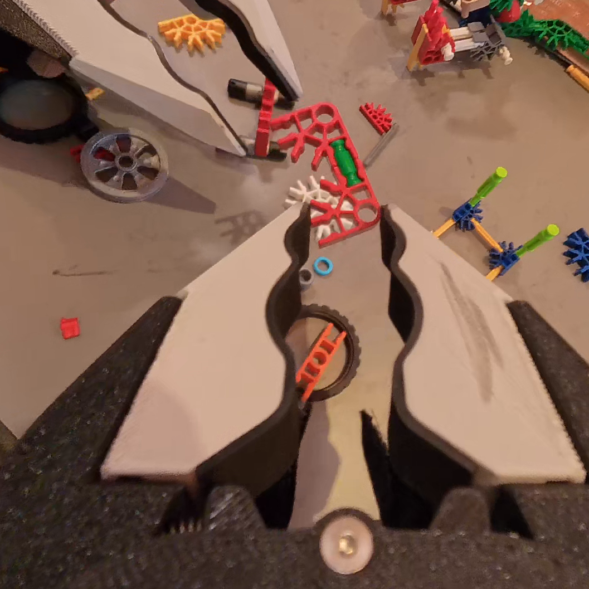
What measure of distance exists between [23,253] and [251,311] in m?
0.16

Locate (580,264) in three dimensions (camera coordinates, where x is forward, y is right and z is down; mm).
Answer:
(253, 177, -20)

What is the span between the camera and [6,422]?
0.19m

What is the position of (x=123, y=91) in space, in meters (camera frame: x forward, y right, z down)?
(0.159, -0.058, -0.072)

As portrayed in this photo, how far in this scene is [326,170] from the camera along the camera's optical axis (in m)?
0.25

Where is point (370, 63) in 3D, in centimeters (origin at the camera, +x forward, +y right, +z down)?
(28.3, 5.3, -15.6)

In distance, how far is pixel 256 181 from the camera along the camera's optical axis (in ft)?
0.79

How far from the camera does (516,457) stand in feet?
0.21

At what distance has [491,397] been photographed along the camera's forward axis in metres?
0.07

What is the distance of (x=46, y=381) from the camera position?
0.653 feet

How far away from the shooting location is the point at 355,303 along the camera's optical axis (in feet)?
0.75

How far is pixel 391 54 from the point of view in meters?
0.29

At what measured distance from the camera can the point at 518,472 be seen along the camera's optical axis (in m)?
0.06
